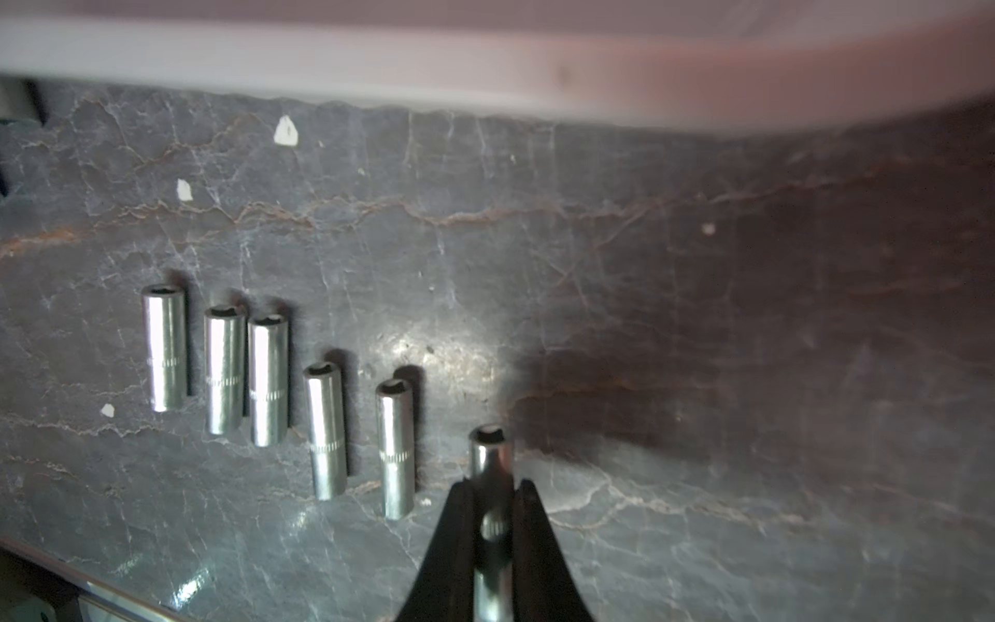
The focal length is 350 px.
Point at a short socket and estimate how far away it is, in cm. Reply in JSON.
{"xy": [223, 318], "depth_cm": 12.2}
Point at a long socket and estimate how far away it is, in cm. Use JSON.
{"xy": [164, 299], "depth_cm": 12.8}
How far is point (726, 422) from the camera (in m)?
0.10
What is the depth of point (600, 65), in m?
0.08
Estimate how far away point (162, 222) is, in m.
0.13
